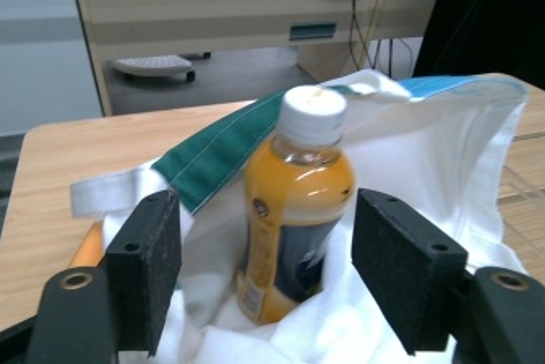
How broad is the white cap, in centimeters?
A grasp on the white cap requires a jaw opening of about 2.9 centimetres.
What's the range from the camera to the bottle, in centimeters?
The depth of the bottle is 17.2 centimetres.
